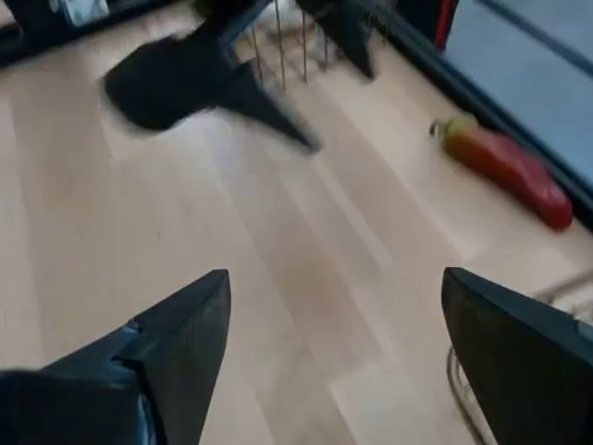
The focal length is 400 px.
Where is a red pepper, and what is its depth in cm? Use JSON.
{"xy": [477, 147], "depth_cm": 33.9}
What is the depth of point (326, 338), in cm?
29.4
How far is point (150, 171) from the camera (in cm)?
39.8
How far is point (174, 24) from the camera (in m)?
0.529
